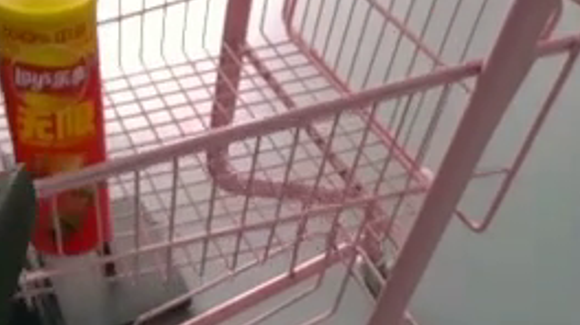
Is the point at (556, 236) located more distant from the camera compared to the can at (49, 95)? yes
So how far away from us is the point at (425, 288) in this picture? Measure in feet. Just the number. 4.2
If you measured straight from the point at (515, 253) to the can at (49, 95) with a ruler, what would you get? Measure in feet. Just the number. 3.5
